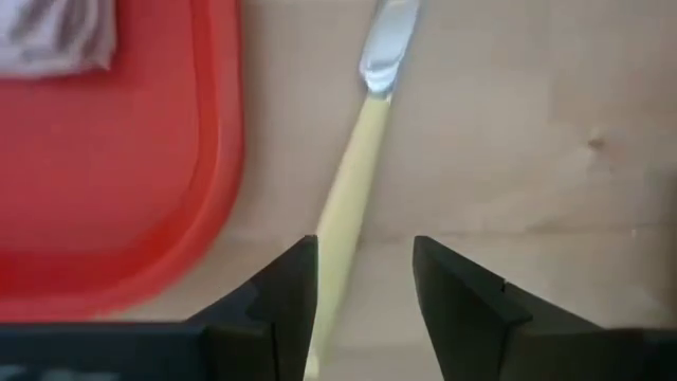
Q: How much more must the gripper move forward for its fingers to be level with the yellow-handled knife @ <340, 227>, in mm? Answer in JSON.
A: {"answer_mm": 23}
